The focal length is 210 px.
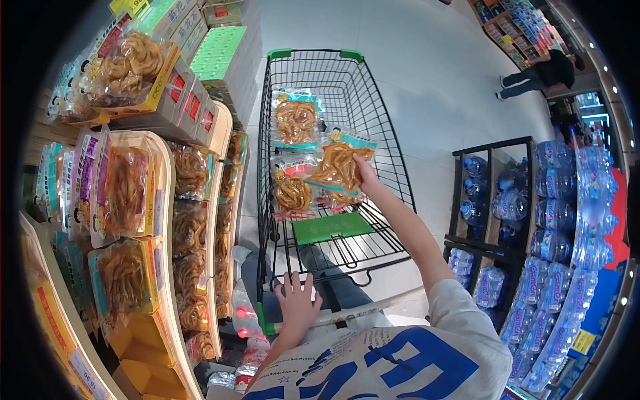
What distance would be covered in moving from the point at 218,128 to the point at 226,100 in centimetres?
23.1

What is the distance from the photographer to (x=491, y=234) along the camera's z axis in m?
1.298

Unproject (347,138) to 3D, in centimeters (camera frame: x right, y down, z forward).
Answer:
(4.9, -25.3, 65.1)

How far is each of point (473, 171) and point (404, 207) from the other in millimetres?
1712

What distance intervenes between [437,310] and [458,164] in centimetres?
202.2

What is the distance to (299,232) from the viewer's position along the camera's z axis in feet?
2.228

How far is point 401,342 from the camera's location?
22.6cm

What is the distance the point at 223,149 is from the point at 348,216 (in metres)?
0.578

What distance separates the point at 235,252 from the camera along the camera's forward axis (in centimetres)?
117.3

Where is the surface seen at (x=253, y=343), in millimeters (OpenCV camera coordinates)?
(-549, 895, 1127)

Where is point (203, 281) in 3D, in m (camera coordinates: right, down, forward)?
(-0.552, 0.289, 0.712)

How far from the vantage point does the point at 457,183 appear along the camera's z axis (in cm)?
179.8

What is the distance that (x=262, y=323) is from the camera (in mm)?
412

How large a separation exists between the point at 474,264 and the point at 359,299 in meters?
1.410

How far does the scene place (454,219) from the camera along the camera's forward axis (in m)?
1.766

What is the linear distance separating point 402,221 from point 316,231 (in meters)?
0.324

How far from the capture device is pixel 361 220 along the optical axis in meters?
0.757

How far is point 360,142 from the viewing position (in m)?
0.645
